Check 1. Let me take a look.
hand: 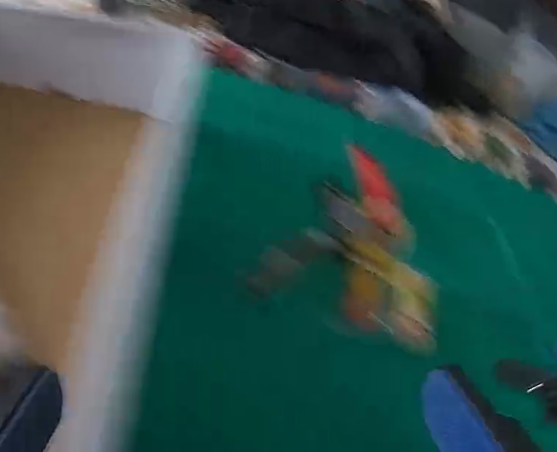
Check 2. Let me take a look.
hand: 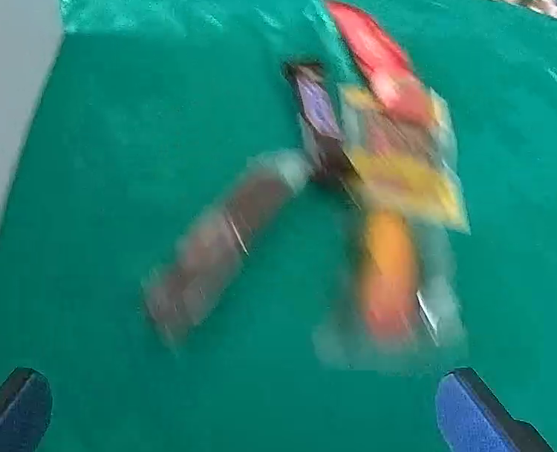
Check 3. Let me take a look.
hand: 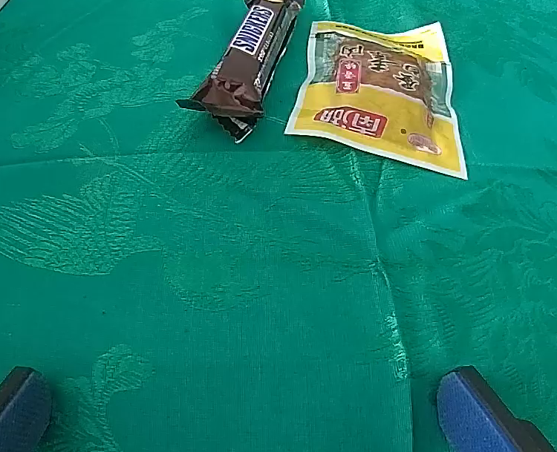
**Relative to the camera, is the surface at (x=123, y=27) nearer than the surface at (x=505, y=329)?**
Nope

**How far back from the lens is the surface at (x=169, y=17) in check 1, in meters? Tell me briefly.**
Somewhere near 0.923 m.

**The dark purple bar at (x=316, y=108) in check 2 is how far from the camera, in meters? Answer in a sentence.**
That's 0.251 m.

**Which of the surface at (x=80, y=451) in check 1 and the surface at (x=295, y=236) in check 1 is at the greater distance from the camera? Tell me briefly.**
The surface at (x=295, y=236) in check 1.

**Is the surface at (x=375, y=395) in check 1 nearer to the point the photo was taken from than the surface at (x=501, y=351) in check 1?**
Yep

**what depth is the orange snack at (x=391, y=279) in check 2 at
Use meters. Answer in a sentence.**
It's 0.189 m away.

